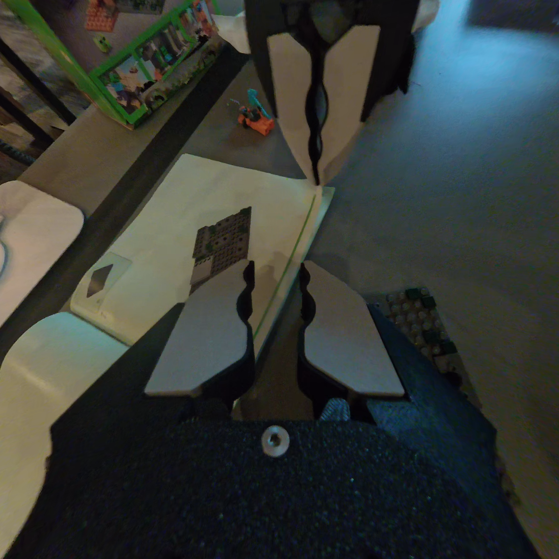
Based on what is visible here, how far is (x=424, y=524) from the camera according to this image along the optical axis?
0.04 m

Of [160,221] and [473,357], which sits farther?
[160,221]

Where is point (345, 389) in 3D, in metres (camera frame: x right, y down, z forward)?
(0.018, 0.030, 0.064)

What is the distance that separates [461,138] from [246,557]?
309 millimetres

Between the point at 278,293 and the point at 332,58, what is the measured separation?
0.15 meters

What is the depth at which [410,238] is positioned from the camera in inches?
7.60

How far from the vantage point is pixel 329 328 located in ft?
0.27

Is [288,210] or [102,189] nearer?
[288,210]

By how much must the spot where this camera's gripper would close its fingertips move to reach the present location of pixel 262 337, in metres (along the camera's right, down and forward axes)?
(-0.012, 0.054, 0.035)

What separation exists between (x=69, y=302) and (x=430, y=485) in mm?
288

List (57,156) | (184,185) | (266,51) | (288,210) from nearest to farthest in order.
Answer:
1. (266,51)
2. (288,210)
3. (184,185)
4. (57,156)

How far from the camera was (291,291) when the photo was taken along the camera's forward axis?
0.632 ft

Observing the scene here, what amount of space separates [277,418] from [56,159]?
40.7cm

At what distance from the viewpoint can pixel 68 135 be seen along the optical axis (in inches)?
12.48

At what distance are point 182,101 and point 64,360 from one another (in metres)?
0.32

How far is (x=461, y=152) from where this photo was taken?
0.21 m

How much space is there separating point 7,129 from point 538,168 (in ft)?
9.02

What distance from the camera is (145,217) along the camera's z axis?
0.24m

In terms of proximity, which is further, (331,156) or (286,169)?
(286,169)

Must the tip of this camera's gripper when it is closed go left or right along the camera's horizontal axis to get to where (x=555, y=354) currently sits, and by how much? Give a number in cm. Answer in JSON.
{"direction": "right", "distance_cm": 17.8}

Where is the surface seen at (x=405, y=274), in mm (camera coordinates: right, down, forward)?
(99, -4, 183)

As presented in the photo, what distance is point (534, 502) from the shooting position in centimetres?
12.8

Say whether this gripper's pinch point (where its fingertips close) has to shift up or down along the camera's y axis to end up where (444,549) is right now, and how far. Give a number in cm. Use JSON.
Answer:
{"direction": "down", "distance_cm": 5.2}

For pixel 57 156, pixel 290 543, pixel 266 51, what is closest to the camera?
pixel 290 543

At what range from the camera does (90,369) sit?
17.4cm

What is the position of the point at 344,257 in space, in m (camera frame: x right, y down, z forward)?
(0.054, -0.018, 0.196)

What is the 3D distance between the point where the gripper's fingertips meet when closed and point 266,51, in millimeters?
129
